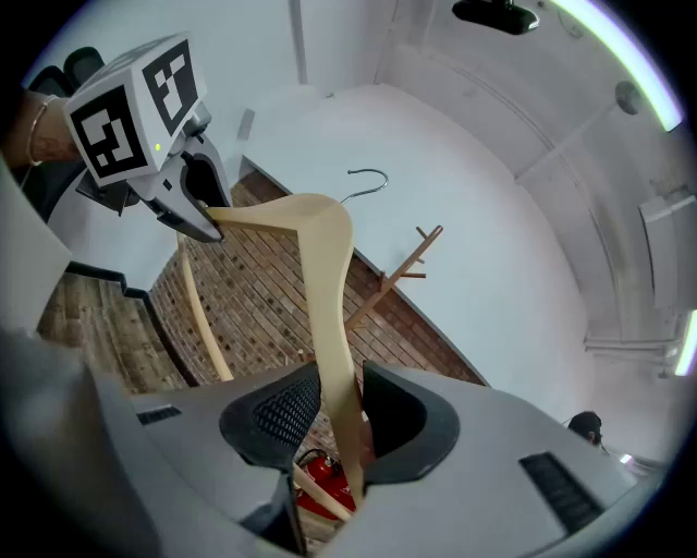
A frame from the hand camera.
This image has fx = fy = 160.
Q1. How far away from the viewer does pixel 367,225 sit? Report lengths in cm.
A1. Looking through the camera, pixel 367,225 is about 82.9 centimeters away.

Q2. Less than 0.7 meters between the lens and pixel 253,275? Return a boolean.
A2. false

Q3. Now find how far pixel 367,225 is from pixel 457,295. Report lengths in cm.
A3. The Euclidean distance from pixel 457,295 to pixel 367,225 measures 61.6 centimeters.

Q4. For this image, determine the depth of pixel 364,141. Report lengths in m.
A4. Relative to the camera, pixel 364,141 sits at a depth of 0.944 meters.

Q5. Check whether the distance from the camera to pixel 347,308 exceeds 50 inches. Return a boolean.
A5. false

